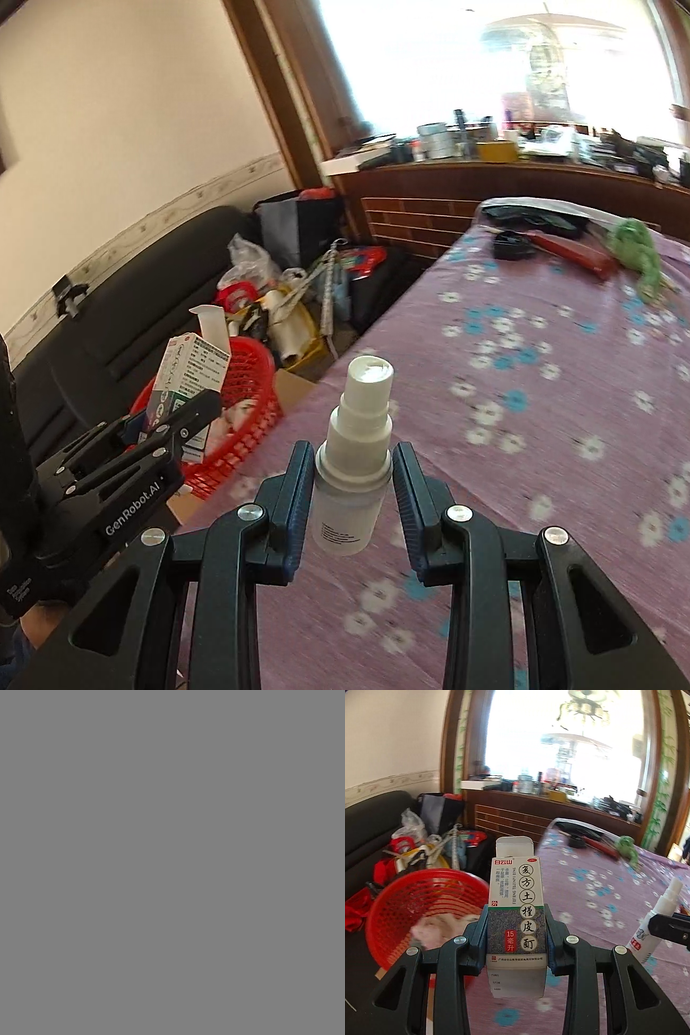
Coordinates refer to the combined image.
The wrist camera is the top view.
true distance the purple flowered tablecloth at pixel [569, 372] to the box at pixel [186, 383] (centimetres): 31.5
the purple flowered tablecloth at pixel [569, 372] distance to camera (centimetres): 25.3
estimated depth of the white spray bottle at pixel [353, 456] (centimetres): 9.9
